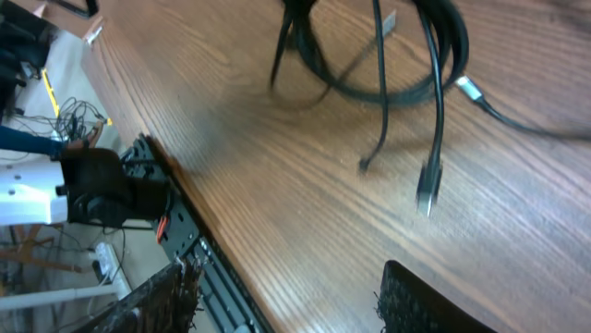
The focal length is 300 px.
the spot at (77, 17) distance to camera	28.6 inches
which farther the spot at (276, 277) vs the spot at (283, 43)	the spot at (283, 43)
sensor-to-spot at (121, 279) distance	70.7 inches
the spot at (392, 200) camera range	13.0 inches
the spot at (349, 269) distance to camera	13.3 inches
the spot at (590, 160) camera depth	10.2 inches
